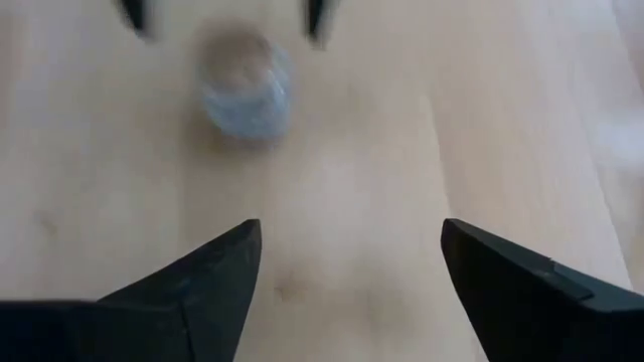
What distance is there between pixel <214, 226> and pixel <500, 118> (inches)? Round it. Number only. 7
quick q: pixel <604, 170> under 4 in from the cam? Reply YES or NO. NO
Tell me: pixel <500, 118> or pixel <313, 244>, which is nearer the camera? pixel <313, 244>
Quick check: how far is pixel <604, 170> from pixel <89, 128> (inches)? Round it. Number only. 12
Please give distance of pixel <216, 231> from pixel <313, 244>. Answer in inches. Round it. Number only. 2
